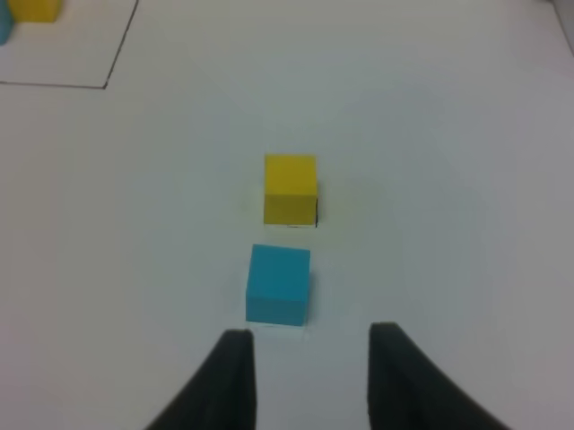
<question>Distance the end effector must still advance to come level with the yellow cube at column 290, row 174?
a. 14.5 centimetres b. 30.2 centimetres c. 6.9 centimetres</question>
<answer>b</answer>
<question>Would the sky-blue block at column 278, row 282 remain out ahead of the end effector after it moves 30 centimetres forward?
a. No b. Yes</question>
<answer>a</answer>
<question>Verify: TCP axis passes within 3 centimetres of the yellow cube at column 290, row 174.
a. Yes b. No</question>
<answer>b</answer>
